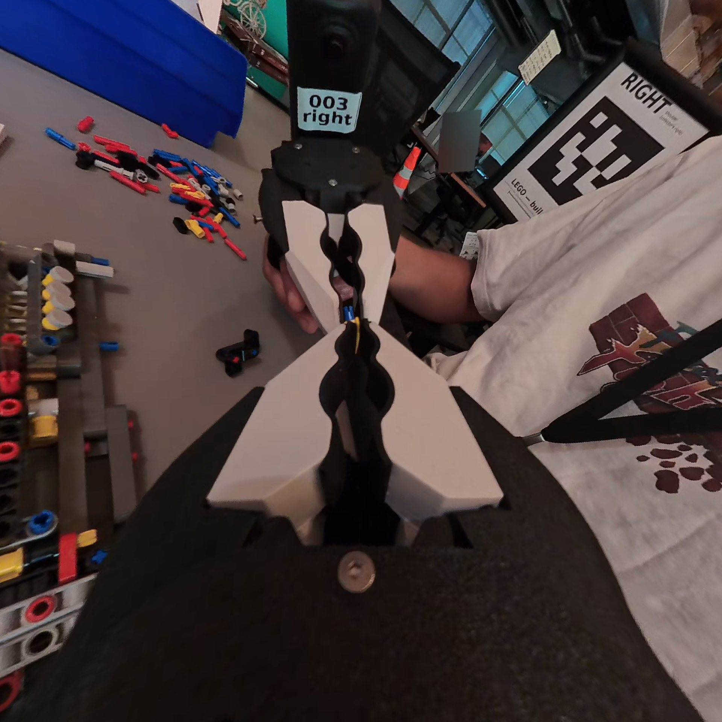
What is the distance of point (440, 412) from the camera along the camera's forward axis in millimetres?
87

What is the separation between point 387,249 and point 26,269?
184mm

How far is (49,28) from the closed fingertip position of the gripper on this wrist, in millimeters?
368

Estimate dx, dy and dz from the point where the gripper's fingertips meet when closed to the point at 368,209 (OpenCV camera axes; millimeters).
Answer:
(5, -83, 42)

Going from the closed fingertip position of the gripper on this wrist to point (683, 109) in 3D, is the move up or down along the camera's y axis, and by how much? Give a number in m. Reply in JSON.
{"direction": "up", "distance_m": 0.387}

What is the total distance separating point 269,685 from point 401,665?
0.057 feet

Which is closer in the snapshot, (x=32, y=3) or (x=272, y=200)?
(x=272, y=200)

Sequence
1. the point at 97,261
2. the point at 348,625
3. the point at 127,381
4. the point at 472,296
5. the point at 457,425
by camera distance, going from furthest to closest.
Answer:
the point at 472,296 > the point at 97,261 > the point at 127,381 > the point at 457,425 > the point at 348,625

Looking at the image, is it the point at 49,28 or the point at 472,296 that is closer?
the point at 49,28

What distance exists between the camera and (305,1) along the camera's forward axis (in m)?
0.137

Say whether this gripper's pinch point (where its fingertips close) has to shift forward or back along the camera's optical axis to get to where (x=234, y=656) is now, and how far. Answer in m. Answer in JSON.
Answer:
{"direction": "back", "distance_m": 0.112}

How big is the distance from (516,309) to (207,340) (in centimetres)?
31.1

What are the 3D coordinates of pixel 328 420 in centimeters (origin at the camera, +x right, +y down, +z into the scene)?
(-0.9, 1.7, 8.4)

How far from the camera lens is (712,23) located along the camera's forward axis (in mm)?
2912

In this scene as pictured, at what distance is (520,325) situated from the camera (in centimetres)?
32.2

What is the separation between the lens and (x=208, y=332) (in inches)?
8.36

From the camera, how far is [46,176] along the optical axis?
20.5 centimetres

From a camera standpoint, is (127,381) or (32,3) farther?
(32,3)

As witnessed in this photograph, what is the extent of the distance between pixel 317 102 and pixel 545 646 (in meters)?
0.250

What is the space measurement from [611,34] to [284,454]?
6670mm

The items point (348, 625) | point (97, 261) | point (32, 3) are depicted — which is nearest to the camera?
point (348, 625)

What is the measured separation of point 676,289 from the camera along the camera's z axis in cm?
24.2

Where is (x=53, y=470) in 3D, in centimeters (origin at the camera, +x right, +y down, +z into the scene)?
(-12.7, 4.5, 12.5)

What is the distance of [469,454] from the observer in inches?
2.94

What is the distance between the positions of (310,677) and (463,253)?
0.629 metres

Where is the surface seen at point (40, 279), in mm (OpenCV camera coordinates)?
(-144, -37, 136)

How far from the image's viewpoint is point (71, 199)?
20.7 centimetres
